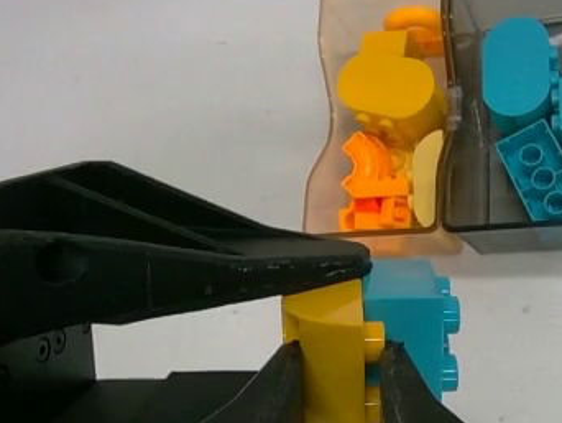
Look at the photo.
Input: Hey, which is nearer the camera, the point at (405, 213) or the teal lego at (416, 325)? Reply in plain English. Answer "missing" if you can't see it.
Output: In this photo, of the point at (405, 213) and the teal lego at (416, 325), the one closer to the camera is the teal lego at (416, 325).
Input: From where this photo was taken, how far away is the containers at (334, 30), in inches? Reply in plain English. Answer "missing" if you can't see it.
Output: The z-distance from the camera to the containers at (334, 30) is 16.4 inches.
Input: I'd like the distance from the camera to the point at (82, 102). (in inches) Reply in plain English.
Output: The picture puts the point at (82, 102) at a depth of 23.3 inches.
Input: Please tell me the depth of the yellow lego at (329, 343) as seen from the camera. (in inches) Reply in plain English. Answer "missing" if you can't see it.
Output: The picture puts the yellow lego at (329, 343) at a depth of 5.3 inches.
